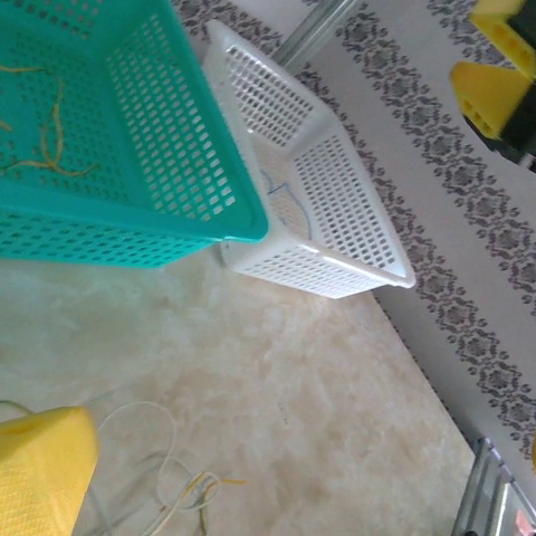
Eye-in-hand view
Could you work out how far sideways the hand has to go to line up with the white basket seen at 324,250?

Roughly 1 cm right.

Do we move right or left to line up with the teal basket seen at 168,190?

Should be left.

